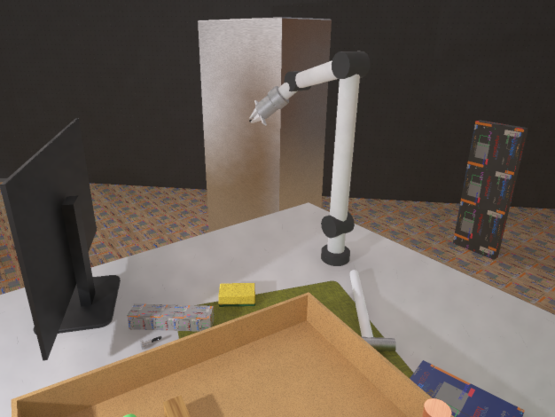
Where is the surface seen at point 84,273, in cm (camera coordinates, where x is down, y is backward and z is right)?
(15.5, -98.9, -46.2)

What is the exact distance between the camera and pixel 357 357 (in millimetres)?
847

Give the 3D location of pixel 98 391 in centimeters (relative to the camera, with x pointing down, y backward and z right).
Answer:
(33.2, -75.9, -32.5)

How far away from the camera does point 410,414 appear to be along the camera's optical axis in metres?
0.744

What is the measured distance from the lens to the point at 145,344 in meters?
0.902

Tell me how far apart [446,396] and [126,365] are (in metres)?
0.599

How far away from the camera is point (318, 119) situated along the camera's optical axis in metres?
1.829

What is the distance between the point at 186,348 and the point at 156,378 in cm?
7.9

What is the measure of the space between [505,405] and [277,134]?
4.091ft

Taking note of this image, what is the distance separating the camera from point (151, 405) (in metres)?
0.765

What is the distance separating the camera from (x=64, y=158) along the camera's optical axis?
967mm

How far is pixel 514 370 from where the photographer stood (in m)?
0.863

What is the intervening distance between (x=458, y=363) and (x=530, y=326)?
0.817 ft

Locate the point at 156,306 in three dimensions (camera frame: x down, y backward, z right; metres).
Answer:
(0.229, -0.976, -0.285)

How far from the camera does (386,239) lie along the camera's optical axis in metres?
1.392

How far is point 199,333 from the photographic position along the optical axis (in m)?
0.840
